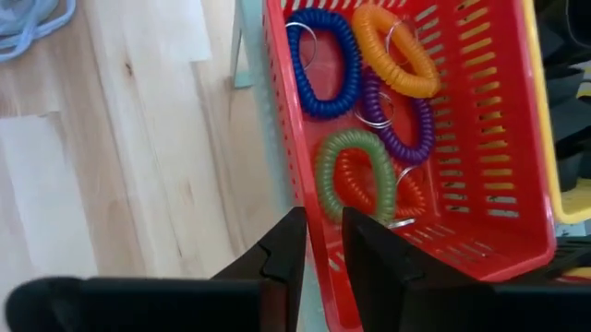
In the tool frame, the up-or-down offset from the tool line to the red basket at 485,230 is 0.030 m down.
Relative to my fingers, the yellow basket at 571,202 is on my right.
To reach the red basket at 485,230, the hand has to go right.
